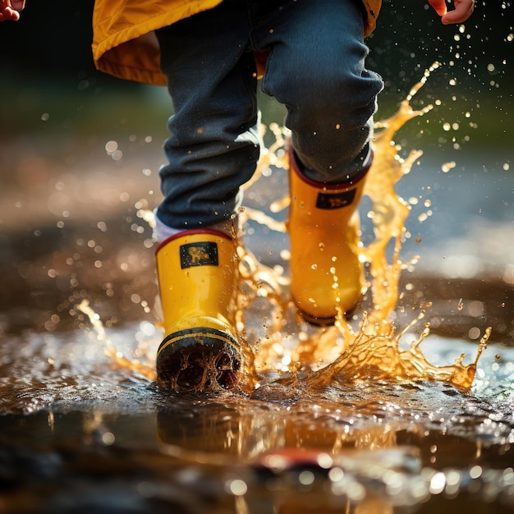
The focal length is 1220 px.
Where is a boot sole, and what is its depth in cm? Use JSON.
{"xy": [199, 360], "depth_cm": 112.1}
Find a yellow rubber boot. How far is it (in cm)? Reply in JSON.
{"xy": [323, 246], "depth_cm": 128.5}
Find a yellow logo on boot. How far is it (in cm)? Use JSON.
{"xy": [199, 254], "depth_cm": 117.4}
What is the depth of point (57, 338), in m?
1.405
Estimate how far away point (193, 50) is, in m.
1.175
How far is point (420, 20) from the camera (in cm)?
129.0
